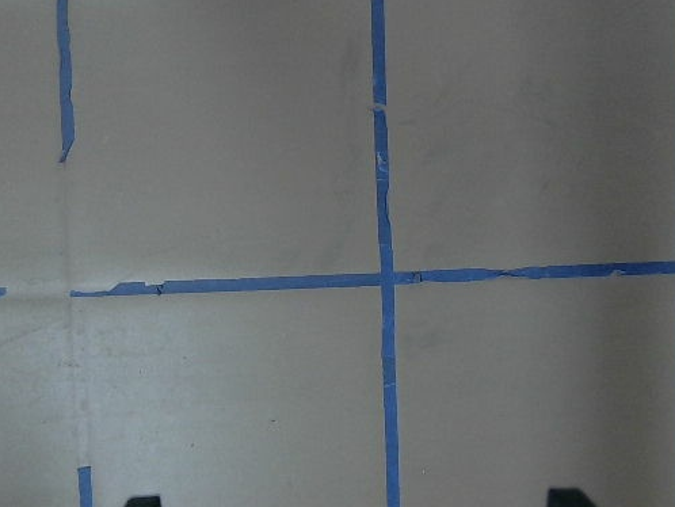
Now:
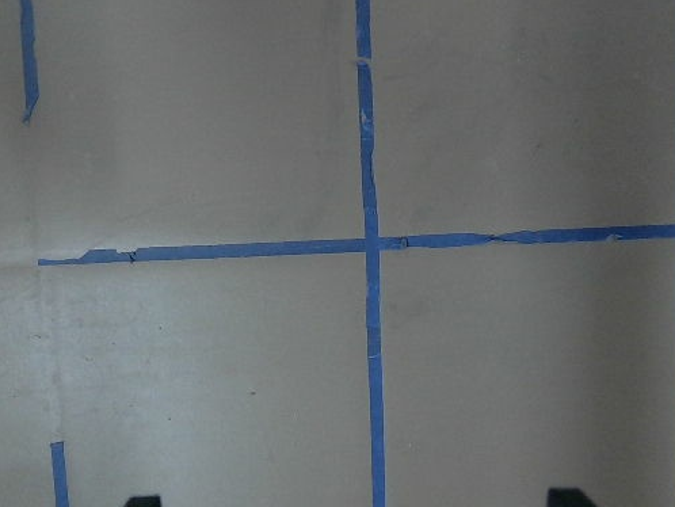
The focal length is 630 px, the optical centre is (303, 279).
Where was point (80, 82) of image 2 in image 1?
[114, 125]
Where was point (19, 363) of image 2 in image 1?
[50, 391]
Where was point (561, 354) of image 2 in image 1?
[569, 385]
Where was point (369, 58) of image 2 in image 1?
[384, 105]
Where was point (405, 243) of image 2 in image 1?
[419, 277]
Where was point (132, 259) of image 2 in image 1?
[159, 292]
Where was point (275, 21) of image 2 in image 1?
[297, 70]
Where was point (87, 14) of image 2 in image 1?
[121, 63]
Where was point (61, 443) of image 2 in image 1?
[88, 468]
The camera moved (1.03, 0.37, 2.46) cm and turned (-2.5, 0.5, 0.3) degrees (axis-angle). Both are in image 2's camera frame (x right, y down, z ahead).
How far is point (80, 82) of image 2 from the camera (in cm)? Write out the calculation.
In image 1: (114, 125)
Lens distortion: small
With the camera's turn undone = (114, 125) rotated by (2.5, -0.5, -0.3) degrees = (105, 96)
Parallax in x = 105 − 80 = 25 px
Pixels from centre = 105 − 303 = -198 px
Depth = (focal length × move right − pixels from centre × move ahead) / parallax = (630 × 1.03 − (-198) × 2.46) / 25 = (648.9 − (-487.08)) / 25 = 1135.98 / 25 = 45.4 cm
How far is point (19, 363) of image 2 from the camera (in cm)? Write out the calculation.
In image 1: (50, 391)
Lens distortion: small
With the camera's turn undone = (50, 391) rotated by (2.5, -0.5, -0.3) degrees = (46, 365)
Parallax in x = 46 − 19 = 27 px
Pixels from centre = 46 − 303 = -257 px
Depth = (focal length × move right − pixels from centre × move ahead) / parallax = (630 × 1.03 − (-257) × 2.46) / 27 = (648.9 − (-632.22)) / 27 = 1281.12 / 27 = 47.4 cm
